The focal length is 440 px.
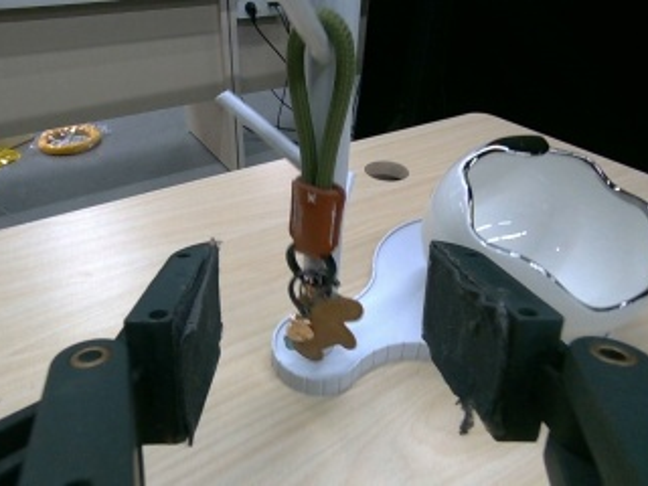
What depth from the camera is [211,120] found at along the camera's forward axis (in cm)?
187.7

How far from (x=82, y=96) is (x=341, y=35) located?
1.484m

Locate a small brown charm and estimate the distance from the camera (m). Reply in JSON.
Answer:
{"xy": [327, 327], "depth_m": 0.244}

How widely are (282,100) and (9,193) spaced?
1181 millimetres

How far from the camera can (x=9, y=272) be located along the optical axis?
1.102 ft

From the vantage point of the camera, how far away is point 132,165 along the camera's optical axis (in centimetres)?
190.2

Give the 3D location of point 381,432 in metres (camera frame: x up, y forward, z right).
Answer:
(-0.106, 0.248, 0.032)

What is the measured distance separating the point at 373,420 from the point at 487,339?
7.61 inches

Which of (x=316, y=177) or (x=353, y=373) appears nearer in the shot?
(x=316, y=177)

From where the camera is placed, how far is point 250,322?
308mm

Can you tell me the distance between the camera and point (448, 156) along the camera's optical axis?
54.7 centimetres

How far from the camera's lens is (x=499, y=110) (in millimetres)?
1257

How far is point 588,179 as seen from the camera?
309mm

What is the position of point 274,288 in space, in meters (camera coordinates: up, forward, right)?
(-0.035, 0.338, -0.039)

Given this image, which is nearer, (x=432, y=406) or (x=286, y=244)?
(x=432, y=406)

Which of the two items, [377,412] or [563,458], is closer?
[563,458]

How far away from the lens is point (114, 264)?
35.1 centimetres

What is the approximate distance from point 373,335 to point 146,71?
1.455 meters
